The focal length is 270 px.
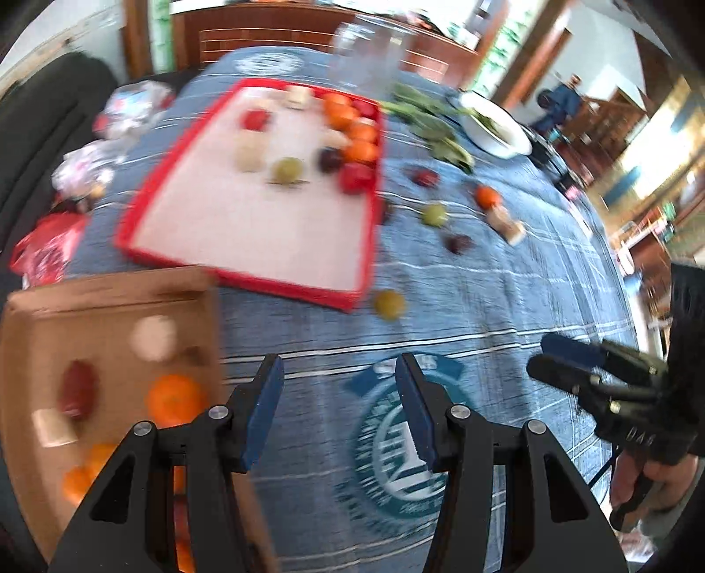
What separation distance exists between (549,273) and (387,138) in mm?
287

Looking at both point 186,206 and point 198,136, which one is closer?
point 186,206

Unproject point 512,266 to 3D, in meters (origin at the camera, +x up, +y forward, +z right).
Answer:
(0.028, 0.274, 0.204)

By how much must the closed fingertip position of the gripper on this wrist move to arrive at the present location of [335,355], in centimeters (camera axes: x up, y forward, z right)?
(-1.3, 6.1, -0.3)

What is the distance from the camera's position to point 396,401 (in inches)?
7.32

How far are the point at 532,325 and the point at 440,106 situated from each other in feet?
1.155

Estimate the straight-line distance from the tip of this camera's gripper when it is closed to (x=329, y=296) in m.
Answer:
0.059

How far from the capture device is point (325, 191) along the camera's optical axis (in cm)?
25.1

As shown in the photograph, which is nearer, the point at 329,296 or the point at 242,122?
the point at 329,296

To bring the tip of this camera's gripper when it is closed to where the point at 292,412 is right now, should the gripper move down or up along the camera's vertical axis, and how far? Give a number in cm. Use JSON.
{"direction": "down", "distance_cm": 4.8}

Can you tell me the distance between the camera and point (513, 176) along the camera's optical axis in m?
0.344

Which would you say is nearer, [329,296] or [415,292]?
[329,296]

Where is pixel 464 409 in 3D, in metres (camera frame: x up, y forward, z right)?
(-0.038, 0.073, 0.039)

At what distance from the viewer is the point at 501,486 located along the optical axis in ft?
0.542

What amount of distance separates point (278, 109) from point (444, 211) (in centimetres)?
24.9

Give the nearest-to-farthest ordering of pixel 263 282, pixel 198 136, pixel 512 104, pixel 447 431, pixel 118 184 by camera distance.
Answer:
pixel 447 431 → pixel 263 282 → pixel 118 184 → pixel 198 136 → pixel 512 104

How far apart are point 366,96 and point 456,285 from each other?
0.298 meters

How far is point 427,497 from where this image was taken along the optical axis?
15.7 cm

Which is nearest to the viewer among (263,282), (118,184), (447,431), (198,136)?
(447,431)

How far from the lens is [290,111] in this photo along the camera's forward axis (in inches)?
11.83

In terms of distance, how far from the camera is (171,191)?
213 mm

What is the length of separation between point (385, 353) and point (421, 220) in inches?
5.76

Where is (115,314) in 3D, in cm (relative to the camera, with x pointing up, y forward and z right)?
(-1.9, 15.5, -17.2)

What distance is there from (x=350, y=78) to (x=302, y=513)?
1.571 ft

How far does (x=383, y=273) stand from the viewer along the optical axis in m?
0.228

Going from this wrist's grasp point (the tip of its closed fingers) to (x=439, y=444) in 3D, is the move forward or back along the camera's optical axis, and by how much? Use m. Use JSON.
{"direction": "back", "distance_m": 0.067}

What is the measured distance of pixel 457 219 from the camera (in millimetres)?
279
